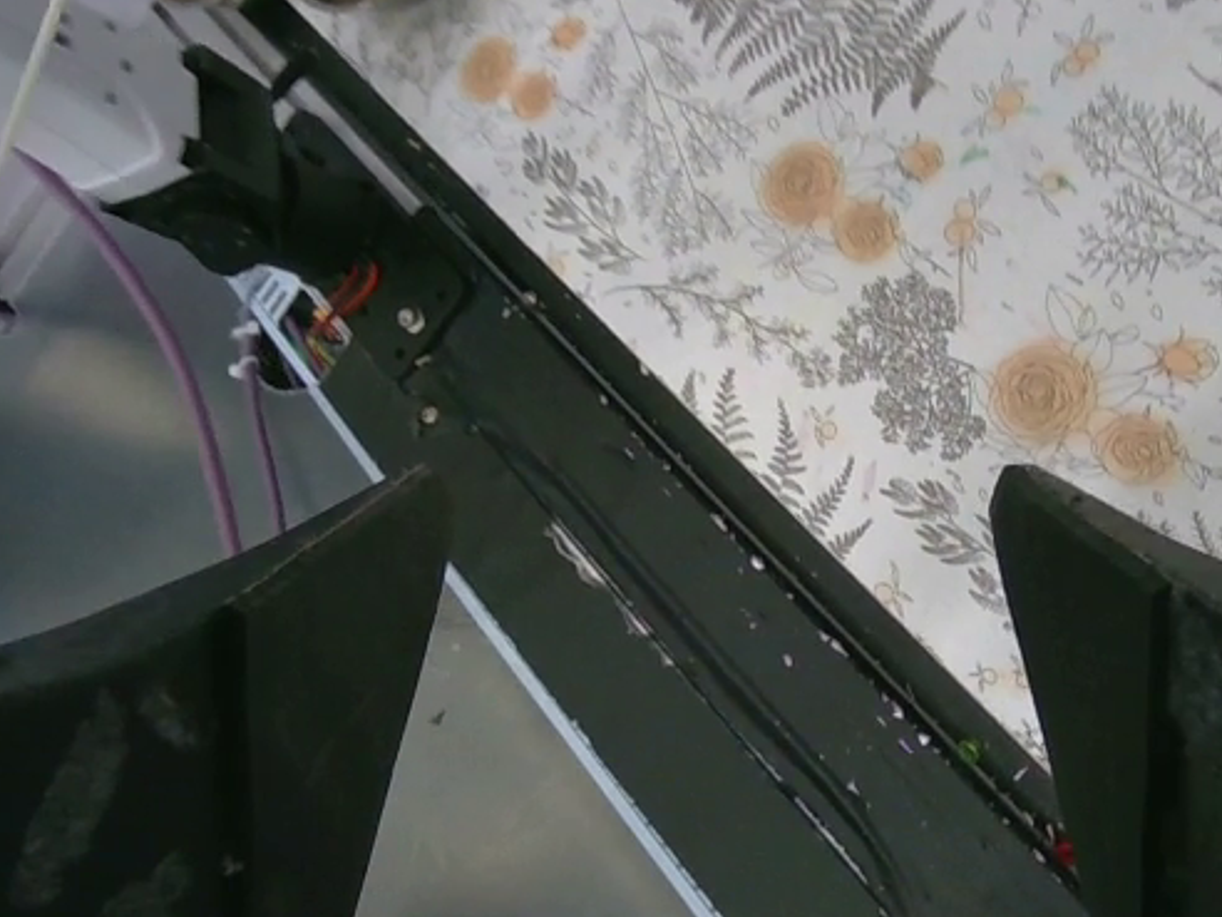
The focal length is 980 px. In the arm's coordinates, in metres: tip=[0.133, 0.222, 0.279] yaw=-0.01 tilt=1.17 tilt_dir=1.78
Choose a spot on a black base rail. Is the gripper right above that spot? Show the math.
Black base rail: at (669, 582)
Going straight down, the gripper lands at: (1028, 560)
Error right in the picture ≈ -0.161 m
Error up in the picture ≈ -0.007 m
Picture right, in the arm's axes = (cos(yaw), sin(yaw)) = (cos(-0.01), sin(-0.01)) = (1.000, -0.010)
Picture up, in the arm's axes = (-sin(yaw), cos(yaw)) = (0.010, 1.000)
Move = error right · picture right + error up · picture up = -0.161 · (1.000, -0.010) + (-0.007) · (0.010, 1.000) = (-0.161, -0.005) m
Target = tip + move = (0.133, 0.222) + (-0.161, -0.005) = (-0.028, 0.217) m
Distance to move = √((-0.161)² + (-0.005)²) = 0.161 m
Lined up (within 0.02 m)? 0.161 ≥ 0.02, so no
